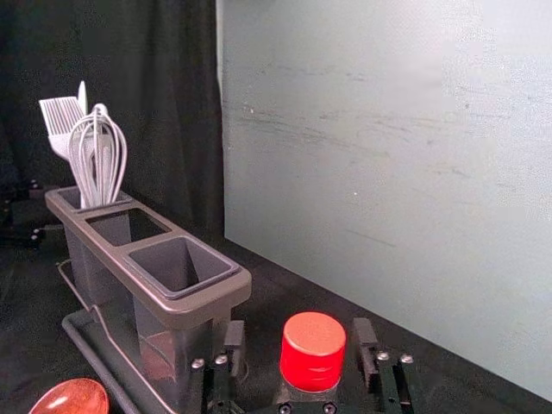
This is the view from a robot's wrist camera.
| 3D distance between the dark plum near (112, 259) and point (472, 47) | not visible |
| red cap (x, y) | (312, 350) |
| camera depth of point (305, 270) | 90 cm |
